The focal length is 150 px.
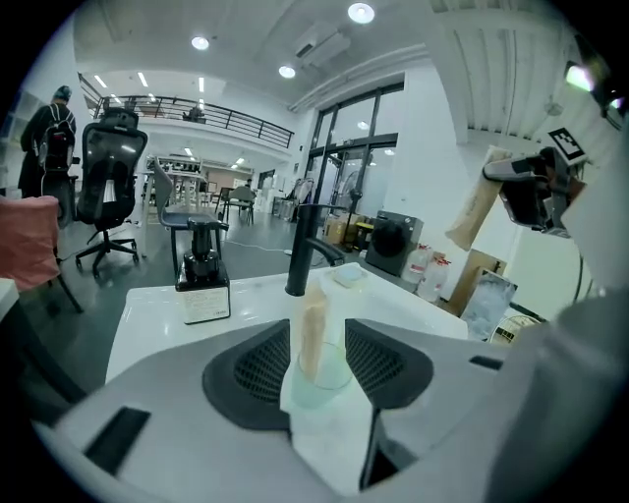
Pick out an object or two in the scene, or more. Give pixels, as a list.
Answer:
- clear pale-green cup [322,378]
- cream paper-wrapped toothbrush [314,323]

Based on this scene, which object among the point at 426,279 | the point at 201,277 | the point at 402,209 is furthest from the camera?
the point at 402,209

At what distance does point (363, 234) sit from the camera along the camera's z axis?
2.723 m

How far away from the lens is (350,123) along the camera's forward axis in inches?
138.08

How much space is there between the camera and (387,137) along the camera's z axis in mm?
2683

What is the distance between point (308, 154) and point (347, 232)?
145.38 inches

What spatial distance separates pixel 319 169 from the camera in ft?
14.425

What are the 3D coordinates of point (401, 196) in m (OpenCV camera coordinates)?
(1.578, -0.950, 2.449)

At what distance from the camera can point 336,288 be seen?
36.0 centimetres

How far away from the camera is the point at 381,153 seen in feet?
9.737

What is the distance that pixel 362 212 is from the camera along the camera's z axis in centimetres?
349.4

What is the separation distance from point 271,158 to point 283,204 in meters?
2.299

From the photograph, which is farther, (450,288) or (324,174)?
(324,174)

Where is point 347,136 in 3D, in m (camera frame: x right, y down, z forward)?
(0.893, -3.226, 3.617)

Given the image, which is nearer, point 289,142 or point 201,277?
point 201,277

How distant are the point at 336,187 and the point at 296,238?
422.7 cm

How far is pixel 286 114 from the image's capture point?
15.325ft

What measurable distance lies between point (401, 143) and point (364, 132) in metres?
1.429
